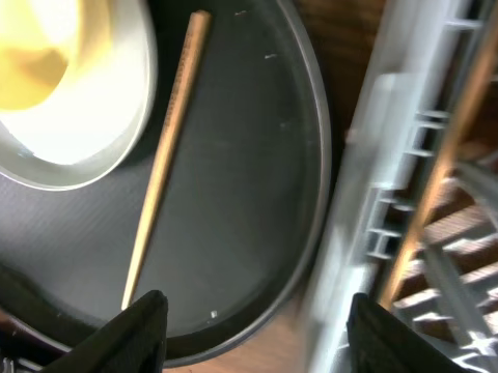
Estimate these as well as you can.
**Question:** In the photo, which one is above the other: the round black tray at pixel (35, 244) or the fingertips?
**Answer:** the round black tray at pixel (35, 244)

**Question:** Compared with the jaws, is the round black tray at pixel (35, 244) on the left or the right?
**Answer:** left

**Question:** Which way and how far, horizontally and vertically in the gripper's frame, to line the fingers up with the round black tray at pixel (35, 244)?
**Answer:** 20.1 centimetres left, 10.4 centimetres down

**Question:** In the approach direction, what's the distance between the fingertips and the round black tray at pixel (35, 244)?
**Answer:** ~18.1 centimetres

